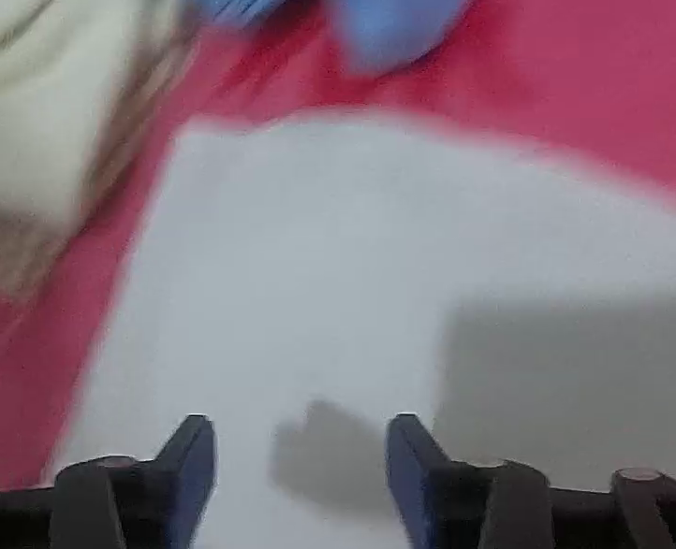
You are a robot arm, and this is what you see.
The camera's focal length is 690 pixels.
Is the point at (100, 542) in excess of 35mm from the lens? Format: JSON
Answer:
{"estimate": true}
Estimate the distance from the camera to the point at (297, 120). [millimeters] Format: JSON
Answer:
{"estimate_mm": 250}
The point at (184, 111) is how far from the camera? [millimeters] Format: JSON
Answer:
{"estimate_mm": 275}
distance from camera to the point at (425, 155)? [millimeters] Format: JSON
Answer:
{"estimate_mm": 227}
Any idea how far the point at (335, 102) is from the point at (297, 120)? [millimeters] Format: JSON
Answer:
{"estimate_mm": 16}
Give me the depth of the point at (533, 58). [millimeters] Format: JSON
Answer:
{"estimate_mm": 216}
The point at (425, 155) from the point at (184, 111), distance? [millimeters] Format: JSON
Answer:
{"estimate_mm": 108}
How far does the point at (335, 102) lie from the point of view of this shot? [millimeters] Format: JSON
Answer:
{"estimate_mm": 245}
